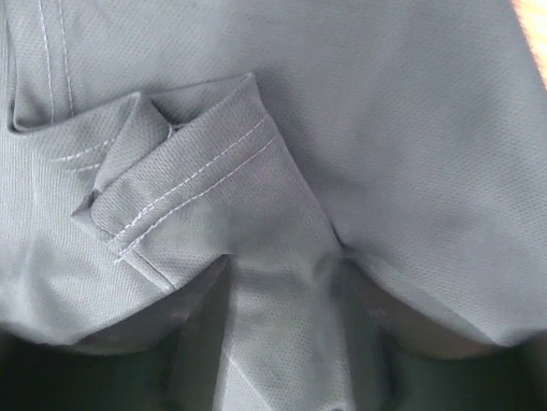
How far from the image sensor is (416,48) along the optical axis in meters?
0.125

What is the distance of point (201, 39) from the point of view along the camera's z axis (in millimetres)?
136

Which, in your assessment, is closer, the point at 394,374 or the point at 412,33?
the point at 394,374

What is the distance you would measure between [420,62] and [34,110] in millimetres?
136

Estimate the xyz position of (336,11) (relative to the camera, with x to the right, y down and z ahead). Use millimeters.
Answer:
(19, -58, 125)

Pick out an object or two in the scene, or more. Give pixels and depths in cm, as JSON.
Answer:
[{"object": "grey t-shirt", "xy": [375, 116], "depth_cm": 13.5}]

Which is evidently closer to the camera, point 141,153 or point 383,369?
point 383,369

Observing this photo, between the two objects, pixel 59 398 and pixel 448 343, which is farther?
pixel 448 343

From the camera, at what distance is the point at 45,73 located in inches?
5.92

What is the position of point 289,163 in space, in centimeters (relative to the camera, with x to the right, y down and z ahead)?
(0.5, -1.4, 13.8)

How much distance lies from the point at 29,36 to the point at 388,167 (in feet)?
0.426

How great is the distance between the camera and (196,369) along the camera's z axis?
0.086 meters

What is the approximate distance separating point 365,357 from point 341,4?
0.325ft

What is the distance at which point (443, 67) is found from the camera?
4.94 inches

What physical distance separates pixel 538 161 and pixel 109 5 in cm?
14.7

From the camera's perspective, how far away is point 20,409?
0.037 metres

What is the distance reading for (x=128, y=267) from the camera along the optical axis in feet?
0.576

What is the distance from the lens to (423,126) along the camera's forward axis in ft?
0.437
